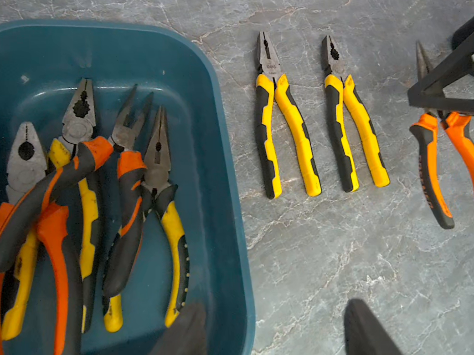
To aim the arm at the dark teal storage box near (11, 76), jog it 189mm to the left and 28mm up.
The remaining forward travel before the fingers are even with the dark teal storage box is 160mm.
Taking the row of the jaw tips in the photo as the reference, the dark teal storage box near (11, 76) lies above it.
